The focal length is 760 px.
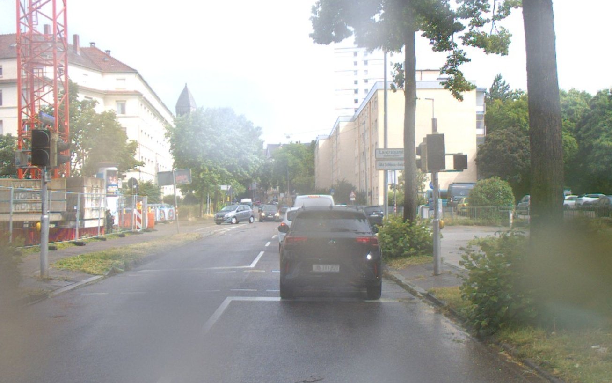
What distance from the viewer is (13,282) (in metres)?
13.3

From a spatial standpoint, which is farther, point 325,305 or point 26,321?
point 325,305

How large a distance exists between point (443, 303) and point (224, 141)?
209ft

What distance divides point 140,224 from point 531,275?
34.5m

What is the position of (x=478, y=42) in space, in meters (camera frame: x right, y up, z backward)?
(4.88, 4.01, -21.39)

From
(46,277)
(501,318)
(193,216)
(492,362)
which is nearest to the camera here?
(492,362)

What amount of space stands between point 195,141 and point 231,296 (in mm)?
62703

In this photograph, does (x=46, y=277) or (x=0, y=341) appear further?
(x=46, y=277)

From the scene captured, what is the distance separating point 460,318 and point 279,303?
11.8 feet

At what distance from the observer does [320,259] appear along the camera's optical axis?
12333 millimetres

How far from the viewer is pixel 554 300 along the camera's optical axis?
337 inches

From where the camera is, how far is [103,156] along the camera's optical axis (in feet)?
171

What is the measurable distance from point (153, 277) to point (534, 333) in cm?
1091

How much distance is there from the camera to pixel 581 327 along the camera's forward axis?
8603 mm

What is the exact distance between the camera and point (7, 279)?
13.1 m

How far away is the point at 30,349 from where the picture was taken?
864cm

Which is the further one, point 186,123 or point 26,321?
point 186,123

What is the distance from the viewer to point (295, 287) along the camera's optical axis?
489 inches

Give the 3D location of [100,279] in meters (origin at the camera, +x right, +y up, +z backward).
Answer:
(-4.84, -1.97, -17.80)

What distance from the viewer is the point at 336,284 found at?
40.5 feet

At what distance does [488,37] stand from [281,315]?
12961mm

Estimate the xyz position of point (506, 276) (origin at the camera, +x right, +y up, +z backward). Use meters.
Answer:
(2.40, -0.97, -9.01)

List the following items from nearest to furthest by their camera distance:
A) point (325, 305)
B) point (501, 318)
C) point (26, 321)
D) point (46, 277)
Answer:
point (501, 318)
point (26, 321)
point (325, 305)
point (46, 277)
